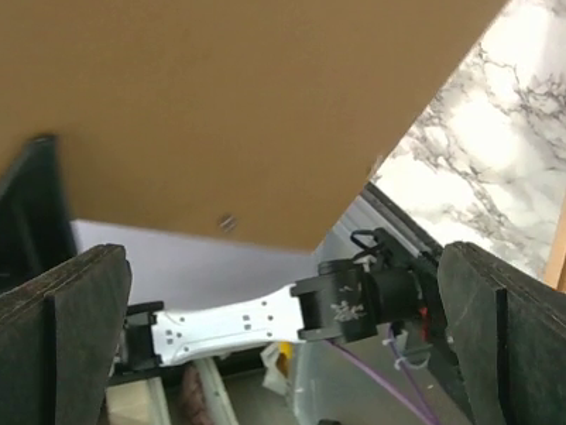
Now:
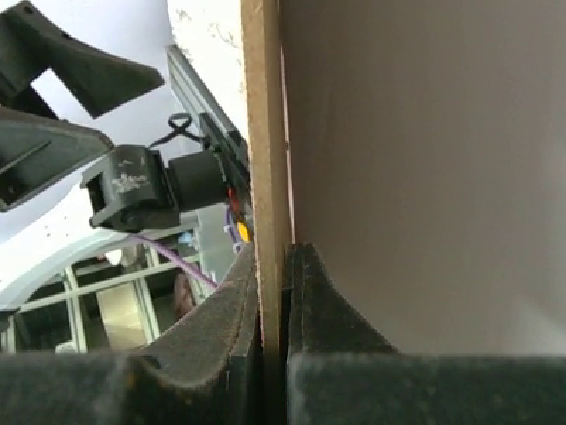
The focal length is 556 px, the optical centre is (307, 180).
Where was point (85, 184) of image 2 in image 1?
[296, 294]
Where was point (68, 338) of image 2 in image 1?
hidden
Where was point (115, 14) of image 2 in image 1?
hidden
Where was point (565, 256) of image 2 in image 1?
out of view
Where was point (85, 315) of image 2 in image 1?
hidden
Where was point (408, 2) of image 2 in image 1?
out of view
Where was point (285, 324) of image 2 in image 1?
on the gripper
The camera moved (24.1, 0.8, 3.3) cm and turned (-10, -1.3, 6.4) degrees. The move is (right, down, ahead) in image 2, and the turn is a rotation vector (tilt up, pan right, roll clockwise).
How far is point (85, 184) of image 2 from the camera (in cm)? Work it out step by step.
Match in image 1: (296, 294)
Lens distortion: small
Corrected for the turn = (296, 294) rotated by (10, 1.3, -6.4) degrees = (316, 195)
Parallax in x = 316 - 85 = 231 px
Pixels from centre = 316 - 307 = 9 px
Depth = (focal length × move right - pixels from centre × move ahead) / parallax = (556 × 24.1 - 9 × 3.3) / 231 = (13399.6 - 29.7) / 231 = 13369.9 / 231 = 57.9 cm
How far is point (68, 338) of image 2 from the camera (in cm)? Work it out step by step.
Match in image 1: hidden, so can't triangulate
Depth ≈ 273.3 cm
